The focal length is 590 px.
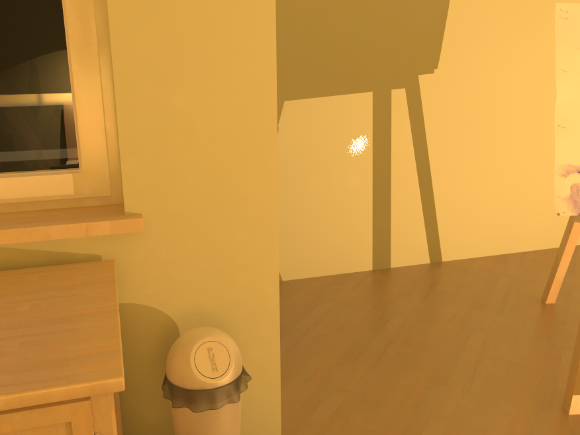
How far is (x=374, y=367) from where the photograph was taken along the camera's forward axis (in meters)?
2.49

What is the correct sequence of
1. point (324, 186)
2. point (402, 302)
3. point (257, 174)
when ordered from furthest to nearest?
1. point (324, 186)
2. point (402, 302)
3. point (257, 174)

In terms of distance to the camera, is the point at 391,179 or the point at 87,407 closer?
the point at 87,407

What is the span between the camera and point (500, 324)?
289 cm

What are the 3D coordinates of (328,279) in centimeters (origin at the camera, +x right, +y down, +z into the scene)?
(22, 37, 347)

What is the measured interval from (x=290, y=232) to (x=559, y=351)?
1508mm

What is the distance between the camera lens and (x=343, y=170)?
339 centimetres

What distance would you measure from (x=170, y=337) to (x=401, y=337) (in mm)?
1306

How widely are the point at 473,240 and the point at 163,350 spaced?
2.53 metres

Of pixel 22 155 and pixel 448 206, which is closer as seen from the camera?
pixel 22 155

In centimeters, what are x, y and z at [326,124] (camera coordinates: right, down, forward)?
(20, -52, 329)

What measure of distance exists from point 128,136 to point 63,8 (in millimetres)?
399

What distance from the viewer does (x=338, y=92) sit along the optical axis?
3.26 m

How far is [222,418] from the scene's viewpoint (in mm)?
1622

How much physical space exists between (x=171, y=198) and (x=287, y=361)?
112cm

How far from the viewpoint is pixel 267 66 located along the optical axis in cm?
170

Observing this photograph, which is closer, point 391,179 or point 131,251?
point 131,251

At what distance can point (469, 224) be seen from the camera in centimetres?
375

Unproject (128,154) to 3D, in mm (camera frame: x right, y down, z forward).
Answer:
(-454, -177, 1647)

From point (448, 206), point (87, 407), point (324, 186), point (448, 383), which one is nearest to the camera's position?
point (87, 407)

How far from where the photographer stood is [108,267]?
161cm

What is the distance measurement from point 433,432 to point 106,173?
4.62 ft

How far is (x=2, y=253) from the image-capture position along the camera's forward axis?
1.61 m
